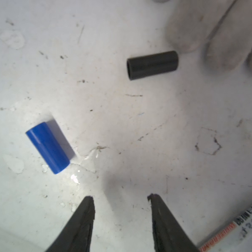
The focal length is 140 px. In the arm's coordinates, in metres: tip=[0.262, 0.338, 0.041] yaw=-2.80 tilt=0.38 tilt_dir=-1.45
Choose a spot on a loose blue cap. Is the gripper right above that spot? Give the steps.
Loose blue cap: at (48, 147)
Where the gripper would land: (116, 185)
Error right in the picture ≈ -0.049 m
Error up in the picture ≈ 0.033 m
Picture right, in the arm's axes = (cos(yaw), sin(yaw)) = (cos(-2.80), sin(-2.80)) = (-0.942, -0.335)
Picture up, in the arm's axes = (-sin(yaw), cos(yaw)) = (0.335, -0.942)
Move = error right · picture right + error up · picture up = -0.049 · (-0.942, -0.335) + 0.033 · (0.335, -0.942) = (0.057, -0.015) m
Goal = tip + move = (0.262, 0.338) + (0.057, -0.015) = (0.319, 0.323) m
Distance to move = √(0.057² + (-0.015)²) = 0.059 m
Lined up (within 0.02 m)? 0.059 ≥ 0.02, so no
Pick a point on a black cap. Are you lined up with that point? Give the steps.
Black cap: at (152, 65)
Where the gripper would land: (116, 185)
Error right in the picture ≈ 0.023 m
Error up in the picture ≈ 0.084 m
Picture right, in the arm's axes = (cos(yaw), sin(yaw)) = (cos(-2.80), sin(-2.80)) = (-0.942, -0.335)
Picture up, in the arm's axes = (-sin(yaw), cos(yaw)) = (0.335, -0.942)
Move = error right · picture right + error up · picture up = 0.023 · (-0.942, -0.335) + 0.084 · (0.335, -0.942) = (0.006, -0.087) m
Goal = tip + move = (0.262, 0.338) + (0.006, -0.087) = (0.268, 0.251) m
Distance to move = √(0.006² + (-0.087)²) = 0.087 m
Lined up (within 0.02 m)? 0.087 ≥ 0.02, so no
